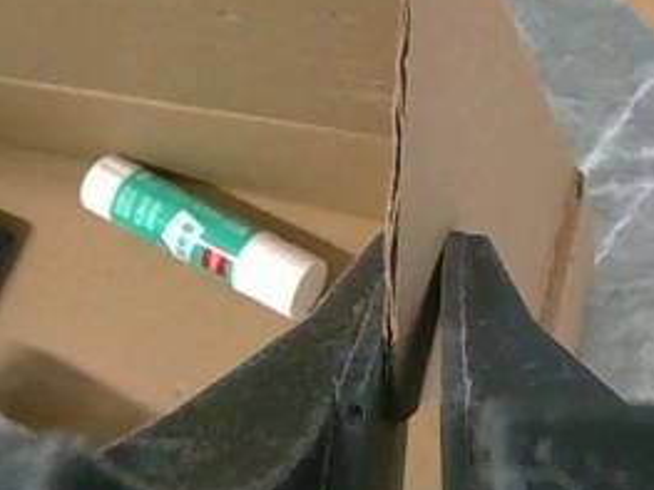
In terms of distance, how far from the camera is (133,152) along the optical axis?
0.35m

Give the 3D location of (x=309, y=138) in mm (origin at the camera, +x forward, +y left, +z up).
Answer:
(277, 4, 28)

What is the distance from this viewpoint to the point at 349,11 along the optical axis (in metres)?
0.19

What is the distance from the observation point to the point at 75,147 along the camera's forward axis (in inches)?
14.25

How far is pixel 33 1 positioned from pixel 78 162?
15.4 centimetres

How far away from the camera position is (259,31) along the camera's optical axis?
0.683ft

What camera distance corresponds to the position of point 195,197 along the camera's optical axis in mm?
345

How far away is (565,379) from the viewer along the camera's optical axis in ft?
0.30

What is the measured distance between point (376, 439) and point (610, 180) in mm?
245

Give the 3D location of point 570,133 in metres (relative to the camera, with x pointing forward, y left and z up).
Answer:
(0.332, -0.077, 0.035)

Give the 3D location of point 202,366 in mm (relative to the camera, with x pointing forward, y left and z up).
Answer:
(344, 36, -36)

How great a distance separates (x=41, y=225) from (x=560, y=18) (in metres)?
0.18

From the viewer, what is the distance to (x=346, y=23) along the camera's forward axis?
19.2 cm

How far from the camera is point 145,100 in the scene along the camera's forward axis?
283mm

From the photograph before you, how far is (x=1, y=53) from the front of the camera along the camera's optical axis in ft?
0.90

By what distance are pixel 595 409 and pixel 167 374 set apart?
31.9 centimetres
